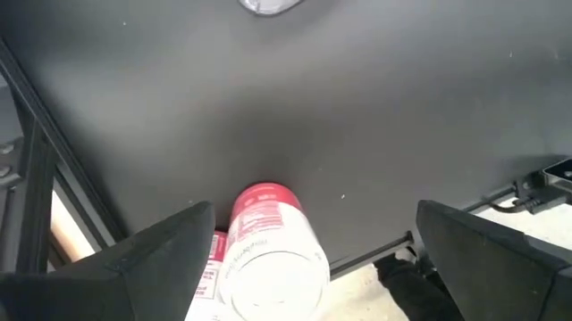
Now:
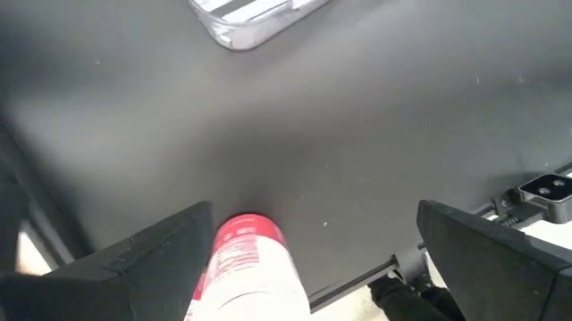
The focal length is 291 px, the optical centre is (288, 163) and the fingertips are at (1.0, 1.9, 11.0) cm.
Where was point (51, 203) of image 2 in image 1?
[79, 166]
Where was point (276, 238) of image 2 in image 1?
[296, 205]
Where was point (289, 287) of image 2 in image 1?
[310, 249]
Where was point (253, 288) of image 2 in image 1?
[277, 248]
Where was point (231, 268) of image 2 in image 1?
[255, 229]
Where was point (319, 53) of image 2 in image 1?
[344, 23]
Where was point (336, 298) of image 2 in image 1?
[352, 269]
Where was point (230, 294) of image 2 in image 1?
[254, 253]
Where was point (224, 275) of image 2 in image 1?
[248, 236]
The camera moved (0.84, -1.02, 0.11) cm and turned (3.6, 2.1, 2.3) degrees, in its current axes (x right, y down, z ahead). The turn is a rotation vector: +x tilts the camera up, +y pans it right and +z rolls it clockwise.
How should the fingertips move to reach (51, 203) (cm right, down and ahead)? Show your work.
Match in image 1: (79, 166)
Lens distortion: small, but the shift is too small to rely on once the turn is undone
Estimated depth ≈ 24.9 cm
Right of the camera ≈ -20.6 cm
Down from the camera ≈ 3.5 cm
Offset = (right, down, depth) - fingertips = (-20.6, 3.5, 24.9) - (1.0, 1.9, 11.0) = (-21.6, 1.6, 13.9) cm
Would closing now pinch that exact spot? no
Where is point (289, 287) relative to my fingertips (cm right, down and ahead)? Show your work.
Match in image 1: (310, 249)
Lens distortion: small
Without the rotation = (310, 249) rotated by (-3.6, -2.1, -2.3) degrees = (304, 268)
Disparity in y = 268 - 287 = -19 px
Pixels from centre = 268 - 163 = 105 px
Depth = (focal length · move down - pixels from centre · move ahead) / disparity = (291 · (-1.02) - 105 · 0.11) / (-19) = (-296.82 - 11.55) / (-19) = -308.37 / (-19) = 16.2 cm
Right of the camera = (x - centre x) · depth / focal length = (289 - 288) · 16.2 / 291 = 0.1 cm
Down from the camera = (y - centre y) · depth / focal length = (287 - 163) · 16.2 / 291 = 6.9 cm
Offset = (right, down, depth) - fingertips = (0.1, 6.9, 16.2) - (1.0, 1.9, 11.0) = (-0.9, 5.0, 5.2) cm
Would closing now pinch that exact spot? no
